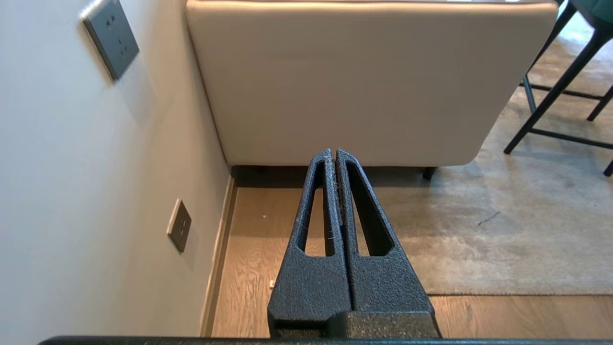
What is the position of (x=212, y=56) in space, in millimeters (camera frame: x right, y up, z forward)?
(-228, 293, 749)

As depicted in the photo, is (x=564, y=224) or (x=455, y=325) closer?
(x=455, y=325)

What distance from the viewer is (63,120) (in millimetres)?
335

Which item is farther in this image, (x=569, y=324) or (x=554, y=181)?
(x=554, y=181)

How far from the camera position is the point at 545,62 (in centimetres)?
176.6

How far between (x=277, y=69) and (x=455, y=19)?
41.9 cm

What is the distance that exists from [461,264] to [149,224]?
2.993ft

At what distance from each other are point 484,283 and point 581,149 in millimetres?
857

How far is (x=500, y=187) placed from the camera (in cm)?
119.5

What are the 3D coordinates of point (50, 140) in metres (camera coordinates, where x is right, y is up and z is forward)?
(-0.263, 0.039, 0.318)

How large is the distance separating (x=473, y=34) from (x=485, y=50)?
0.06 metres

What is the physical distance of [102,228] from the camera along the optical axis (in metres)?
0.40

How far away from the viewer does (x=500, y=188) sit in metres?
1.19

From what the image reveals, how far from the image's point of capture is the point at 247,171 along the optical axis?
4.056 feet

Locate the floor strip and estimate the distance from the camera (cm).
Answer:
[249, 269], 98.4 cm

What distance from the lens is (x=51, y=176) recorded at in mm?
319

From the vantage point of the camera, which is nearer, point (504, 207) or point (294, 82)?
point (294, 82)

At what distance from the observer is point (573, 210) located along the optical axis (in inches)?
44.54
